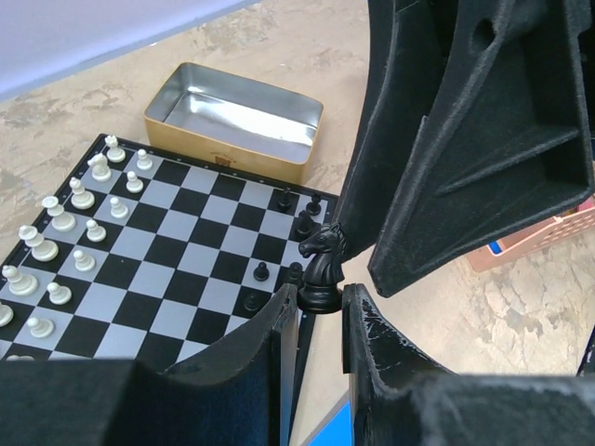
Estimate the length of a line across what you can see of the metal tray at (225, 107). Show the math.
True span ≈ 19.5 cm
Opposite edges: (161, 90), (315, 134)
Span in pixels = √((315 - 161)² + (134 - 90)²) = 160 px
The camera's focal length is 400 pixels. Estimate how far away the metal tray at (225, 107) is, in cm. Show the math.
Distance = focal length × true span / span in pixels = 400 × 19.5 / 160 = 48.8 cm
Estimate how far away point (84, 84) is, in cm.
50.2
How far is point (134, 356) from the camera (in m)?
0.334
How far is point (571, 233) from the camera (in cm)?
52.7
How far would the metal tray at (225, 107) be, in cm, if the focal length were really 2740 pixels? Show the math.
Distance = focal length × true span / span in pixels = 2740 × 19.5 / 160 = 333.9 cm
